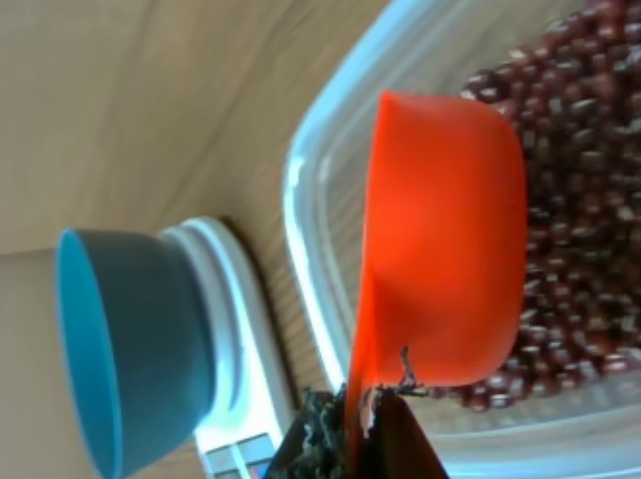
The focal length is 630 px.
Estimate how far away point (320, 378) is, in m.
0.364
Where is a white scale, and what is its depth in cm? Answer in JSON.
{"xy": [237, 433], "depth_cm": 41.7}
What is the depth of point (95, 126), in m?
0.733
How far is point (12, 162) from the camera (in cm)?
76.3
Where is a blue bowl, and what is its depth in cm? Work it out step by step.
Location: (131, 314)
Edges: (118, 231), (155, 461)
Size in the image = √((155 - 118)² + (461 - 231)²) = 233 px
Physical size ≈ 14.0 cm
Distance = focal length · physical size / size in the image = 630 · 14.0 / 233 = 37.9 cm
